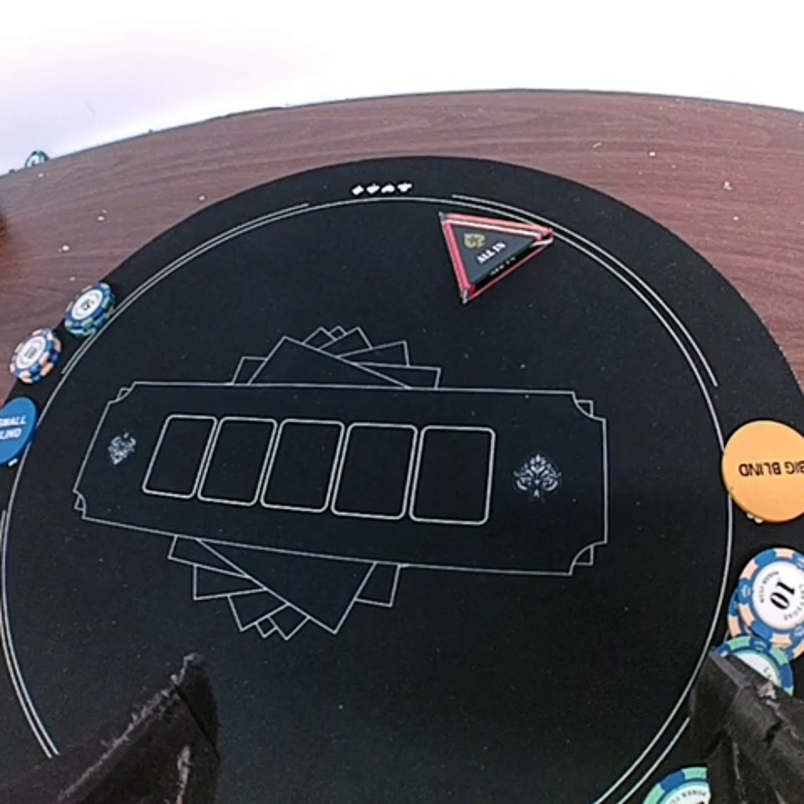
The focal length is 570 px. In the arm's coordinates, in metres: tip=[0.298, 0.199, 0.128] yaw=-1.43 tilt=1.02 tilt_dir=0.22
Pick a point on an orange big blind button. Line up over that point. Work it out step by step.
Orange big blind button: pixel (771, 469)
Where the gripper would land: (500, 720)
Error right in the image ~ 0.126 m
Error up in the image ~ 0.091 m
Image right, in the arm's axes = (cos(yaw), sin(yaw)) = (cos(-1.43), sin(-1.43)) = (0.140, -0.990)
Image up, in the arm's axes = (-sin(yaw), cos(yaw)) = (0.990, 0.140)
Move = error right * image right + error up * image up = 0.126 * (0.140, -0.990) + 0.091 * (0.990, 0.140) = (0.108, -0.112) m
New position = tip + move = (0.298, 0.199) + (0.108, -0.112) = (0.406, 0.087) m
Length of the move = sqrt(0.108**2 + (-0.112)**2) = 0.156 m
Lined up to begin with (within 0.02 m)? 0.156 >= 0.02, so no
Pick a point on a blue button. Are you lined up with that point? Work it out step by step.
Blue button: pixel (12, 427)
Where the gripper would land: (500, 720)
Error right in the image ~ -0.300 m
Error up in the image ~ 0.143 m
Image right, in the arm's axes = (cos(yaw), sin(yaw)) = (cos(-1.43), sin(-1.43)) = (0.140, -0.990)
Image up, in the arm's axes = (-sin(yaw), cos(yaw)) = (0.990, 0.140)
Move = error right * image right + error up * image up = -0.300 * (0.140, -0.990) + 0.143 * (0.990, 0.140) = (0.100, 0.317) m
New position = tip + move = (0.298, 0.199) + (0.100, 0.317) = (0.398, 0.516) m
Length of the move = sqrt(0.100**2 + 0.317**2) = 0.332 m
Lined up (within 0.02 m)? 0.332 >= 0.02, so no
